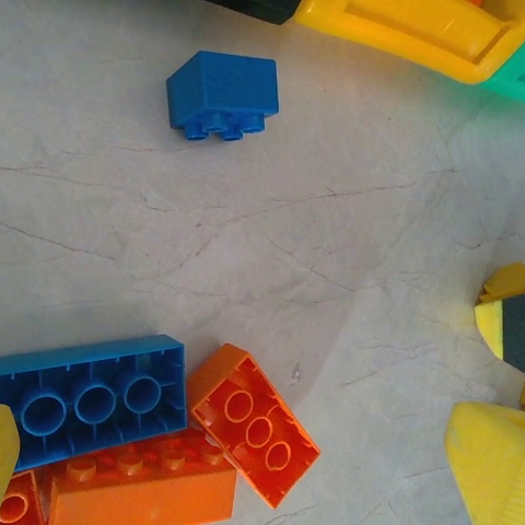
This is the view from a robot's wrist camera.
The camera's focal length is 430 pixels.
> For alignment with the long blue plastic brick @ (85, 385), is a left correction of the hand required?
Yes
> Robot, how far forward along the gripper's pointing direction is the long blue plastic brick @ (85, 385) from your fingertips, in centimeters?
4.0 centimetres
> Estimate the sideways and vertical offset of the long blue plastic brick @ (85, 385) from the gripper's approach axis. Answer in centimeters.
Left 4.7 centimetres, down 2.5 centimetres
